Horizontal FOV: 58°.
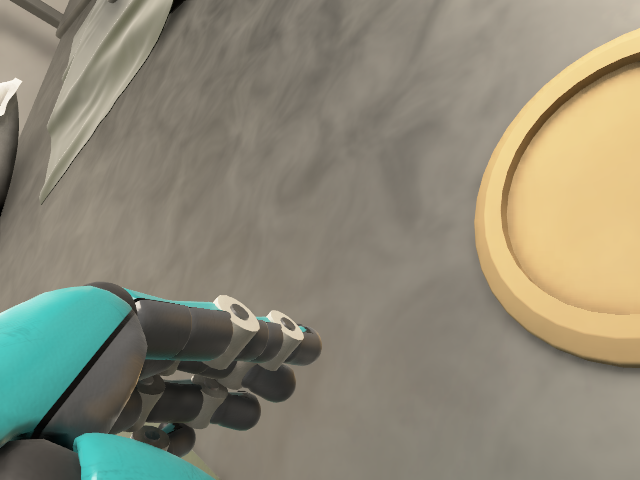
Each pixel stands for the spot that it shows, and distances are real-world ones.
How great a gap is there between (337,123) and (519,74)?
0.133 m

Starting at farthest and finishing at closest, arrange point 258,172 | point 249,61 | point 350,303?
point 249,61 → point 258,172 → point 350,303

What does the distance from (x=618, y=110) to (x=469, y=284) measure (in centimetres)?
9.2

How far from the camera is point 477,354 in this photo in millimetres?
240

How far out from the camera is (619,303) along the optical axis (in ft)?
0.665

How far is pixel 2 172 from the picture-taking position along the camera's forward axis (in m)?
1.106

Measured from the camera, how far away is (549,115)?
254mm

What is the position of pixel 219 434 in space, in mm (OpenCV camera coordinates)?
(-60, 117, 348)

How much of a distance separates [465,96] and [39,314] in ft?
0.890

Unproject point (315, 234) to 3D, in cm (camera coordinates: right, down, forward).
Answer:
(-0.3, -0.3, 35.5)

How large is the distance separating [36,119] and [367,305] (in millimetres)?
1215

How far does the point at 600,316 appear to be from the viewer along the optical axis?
0.658 ft

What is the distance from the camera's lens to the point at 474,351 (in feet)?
0.792

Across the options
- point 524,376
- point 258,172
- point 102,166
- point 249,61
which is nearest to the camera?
point 524,376

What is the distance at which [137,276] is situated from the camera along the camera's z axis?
0.531 meters

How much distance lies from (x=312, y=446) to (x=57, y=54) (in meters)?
1.416

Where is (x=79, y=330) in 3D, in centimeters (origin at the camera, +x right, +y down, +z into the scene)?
(-3.0, 1.1, 7.1)

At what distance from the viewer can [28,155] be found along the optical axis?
3.877 feet

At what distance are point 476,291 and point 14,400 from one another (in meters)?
0.219

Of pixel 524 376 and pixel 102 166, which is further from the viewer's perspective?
pixel 102 166

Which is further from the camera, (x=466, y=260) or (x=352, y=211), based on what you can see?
(x=352, y=211)

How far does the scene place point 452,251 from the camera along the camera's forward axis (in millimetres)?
270

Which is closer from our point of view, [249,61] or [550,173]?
[550,173]
